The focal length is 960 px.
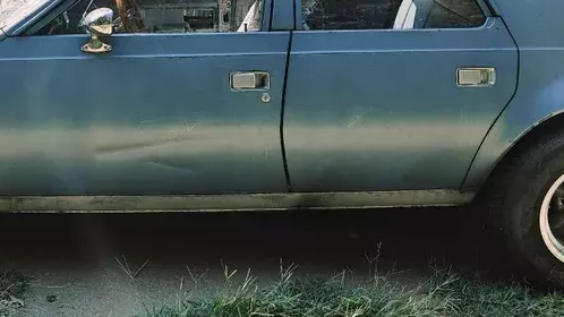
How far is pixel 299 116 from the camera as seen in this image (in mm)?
3827

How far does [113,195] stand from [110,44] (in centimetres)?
63

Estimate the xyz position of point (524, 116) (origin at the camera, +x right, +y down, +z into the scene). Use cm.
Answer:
(97, -17, 392)

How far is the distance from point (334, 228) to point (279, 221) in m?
0.28

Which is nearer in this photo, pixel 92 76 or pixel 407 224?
pixel 92 76

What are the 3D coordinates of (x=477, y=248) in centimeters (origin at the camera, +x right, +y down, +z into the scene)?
(85, 39, 434)

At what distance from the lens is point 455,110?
3886 millimetres

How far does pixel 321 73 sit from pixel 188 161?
635mm

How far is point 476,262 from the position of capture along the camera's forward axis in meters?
4.41

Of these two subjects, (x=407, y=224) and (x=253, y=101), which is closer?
(x=253, y=101)

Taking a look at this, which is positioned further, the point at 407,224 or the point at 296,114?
the point at 407,224

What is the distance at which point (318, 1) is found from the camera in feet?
12.8

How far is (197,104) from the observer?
3.77 m

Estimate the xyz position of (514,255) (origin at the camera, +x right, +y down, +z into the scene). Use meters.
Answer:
(0.94, 0.39, 4.03)

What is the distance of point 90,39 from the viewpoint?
3.71 m

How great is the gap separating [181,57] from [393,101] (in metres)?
0.86

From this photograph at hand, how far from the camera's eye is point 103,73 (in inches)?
146

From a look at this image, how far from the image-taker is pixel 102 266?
426 cm

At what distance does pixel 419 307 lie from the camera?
3.95 metres

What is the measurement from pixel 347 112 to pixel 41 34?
1253 millimetres

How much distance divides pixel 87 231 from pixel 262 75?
141 centimetres
